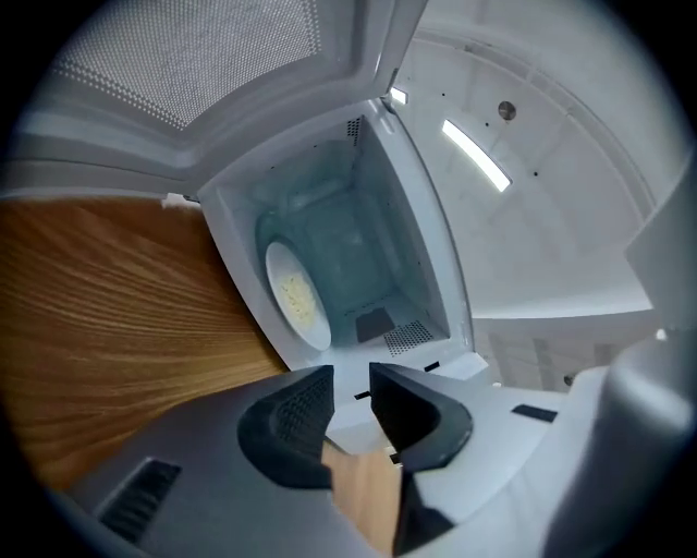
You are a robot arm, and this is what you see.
The spot at pixel [475, 361] sits 6.4 in from the camera.
The spot at pixel [426, 240] sits 6.1 in from the camera.
The spot at pixel [463, 318] sits 6.6 in from the camera.
